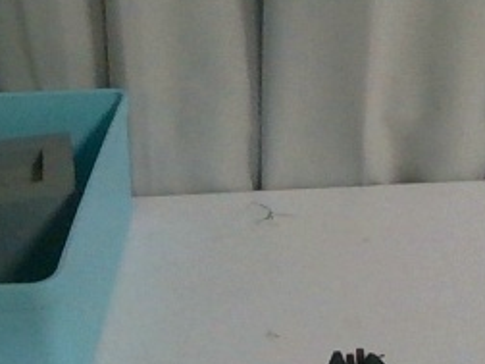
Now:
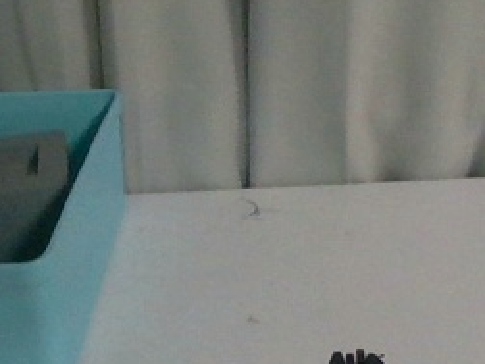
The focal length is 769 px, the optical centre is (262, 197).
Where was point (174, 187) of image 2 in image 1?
[182, 191]
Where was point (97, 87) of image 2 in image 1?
[102, 87]
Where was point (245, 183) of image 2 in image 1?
[257, 186]
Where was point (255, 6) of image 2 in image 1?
[269, 2]
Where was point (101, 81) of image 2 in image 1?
[106, 80]
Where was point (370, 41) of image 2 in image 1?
[389, 38]
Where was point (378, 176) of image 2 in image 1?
[395, 177]
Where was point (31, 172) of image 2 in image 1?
[36, 178]
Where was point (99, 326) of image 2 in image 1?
[108, 341]
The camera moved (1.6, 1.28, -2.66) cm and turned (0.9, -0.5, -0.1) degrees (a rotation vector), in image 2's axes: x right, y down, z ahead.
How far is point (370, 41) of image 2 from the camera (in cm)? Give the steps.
Same point in image 1: (389, 38)
Lens distortion: small
With the camera's turn undone = (389, 38) rotated by (-0.9, 0.5, 0.1) degrees = (396, 51)
Shift in x = 396 - 370 = 26 px
Pixels from centre = 396 - 262 = 134 px
Depth = (focal length * move right - pixels from centre * move ahead) / shift = (769 * 1.6 - 134 * (-2.66)) / 26 = (1230.4 - (-356.44)) / 26 = 1586.84 / 26 = 61.0 cm
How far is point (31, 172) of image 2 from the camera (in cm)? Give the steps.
Same point in image 1: (36, 178)
Lens distortion: small
With the camera's turn undone = (36, 178) rotated by (-0.9, 0.5, 0.1) degrees = (43, 190)
Shift in y = 190 - 172 = 18 px
Pixels from centre = 190 - 197 = -7 px
Depth = (focal length * move down - pixels from centre * move ahead) / shift = (769 * 1.28 - (-7) * (-2.66)) / 18 = (984.32 - 18.62) / 18 = 965.7 / 18 = 53.7 cm
